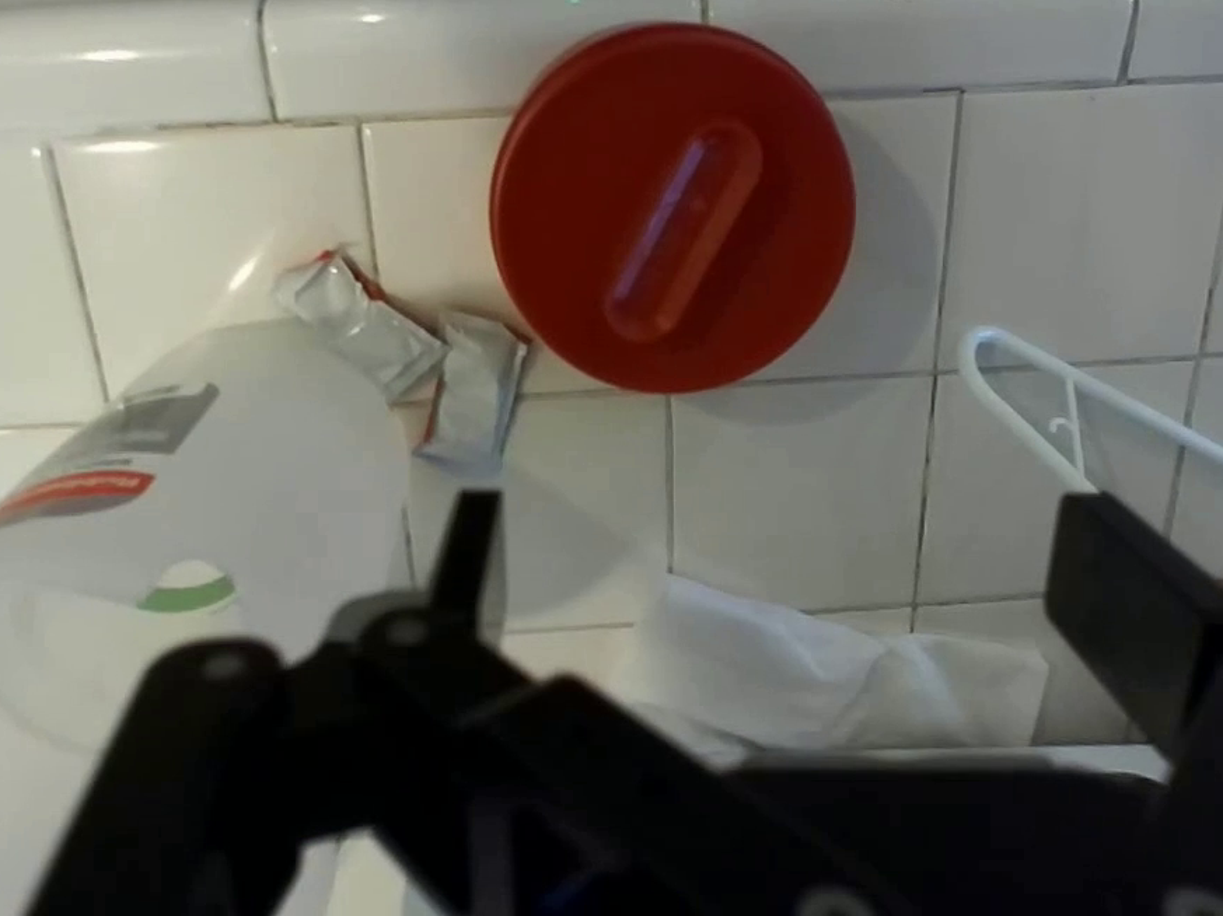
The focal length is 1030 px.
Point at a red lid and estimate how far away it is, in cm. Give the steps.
Pixel: (671, 206)
Opposite edges: (672, 24), (672, 391)
Span in the image = 391 − 24 = 367 px
Physical span ≈ 11.7 cm
Distance from the camera = focal length × physical span / span in the image = 1030 × 11.7 / 367 = 32.8 cm
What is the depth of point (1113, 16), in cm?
37.0
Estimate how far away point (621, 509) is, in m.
0.437
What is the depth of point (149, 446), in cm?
28.1
